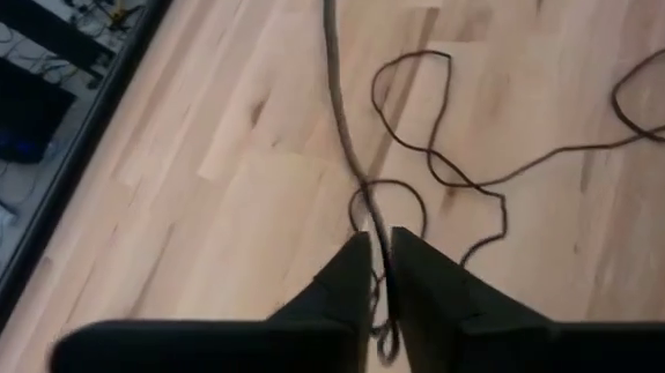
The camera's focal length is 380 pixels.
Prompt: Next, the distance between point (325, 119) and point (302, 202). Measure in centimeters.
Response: 7.0 centimeters

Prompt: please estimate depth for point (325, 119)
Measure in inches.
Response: It's 11.8 inches away.

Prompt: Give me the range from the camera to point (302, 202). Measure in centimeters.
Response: Close to 28.4 centimeters.

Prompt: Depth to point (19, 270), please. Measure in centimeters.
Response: Maybe 40.8 centimeters.

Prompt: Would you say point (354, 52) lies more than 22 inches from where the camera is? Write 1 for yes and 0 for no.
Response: 0

